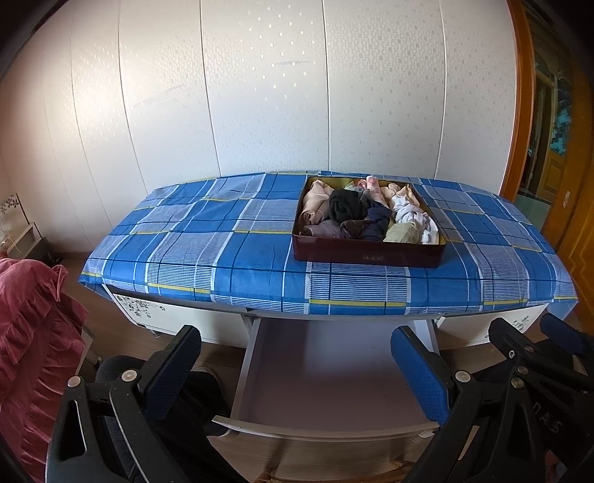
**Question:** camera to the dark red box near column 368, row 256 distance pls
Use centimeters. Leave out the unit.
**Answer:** 37.8

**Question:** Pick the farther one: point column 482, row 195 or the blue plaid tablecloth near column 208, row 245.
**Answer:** point column 482, row 195

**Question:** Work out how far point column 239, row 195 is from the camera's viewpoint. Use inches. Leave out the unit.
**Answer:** 24.9

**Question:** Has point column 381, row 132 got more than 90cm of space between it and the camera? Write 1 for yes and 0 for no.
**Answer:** 0

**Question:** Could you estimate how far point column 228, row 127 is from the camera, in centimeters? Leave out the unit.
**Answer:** 67.3

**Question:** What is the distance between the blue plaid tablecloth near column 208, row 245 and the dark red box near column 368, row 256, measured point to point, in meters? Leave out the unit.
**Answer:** 0.318

